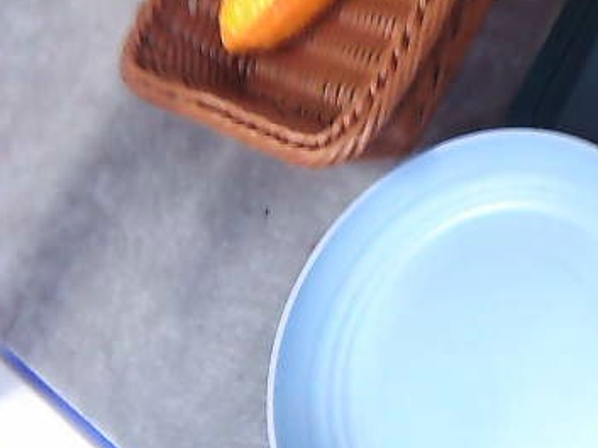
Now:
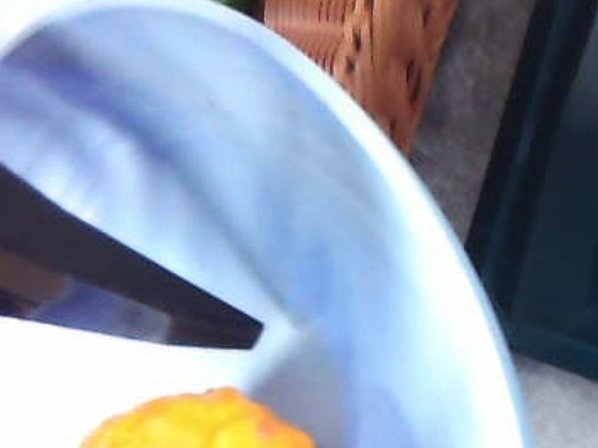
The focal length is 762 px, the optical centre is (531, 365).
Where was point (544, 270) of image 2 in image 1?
[580, 113]
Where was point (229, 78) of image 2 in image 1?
out of view
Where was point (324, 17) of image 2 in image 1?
out of view
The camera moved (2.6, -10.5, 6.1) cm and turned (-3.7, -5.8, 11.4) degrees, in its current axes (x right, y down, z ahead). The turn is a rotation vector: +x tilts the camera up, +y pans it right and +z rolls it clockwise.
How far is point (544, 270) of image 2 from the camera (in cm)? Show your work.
In image 1: (580, 113)
Lens distortion: small
Without the rotation = (580, 113) rotated by (3.7, 5.8, -11.4) degrees = (602, 42)
Shift in y = 42 - 270 = -228 px
Pixels from centre = 42 - 365 = -323 px
Depth = (focal length * move down - pixels from centre * move ahead) / shift = (762 * (-10.5) - (-323) * 6.1) / (-228) = (-8001 - (-1970.3)) / (-228) = -6030.7 / (-228) = 26.5 cm
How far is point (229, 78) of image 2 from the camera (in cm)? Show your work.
In image 1: out of view, so can't triangulate
Depth by eye ~ 13.5 cm
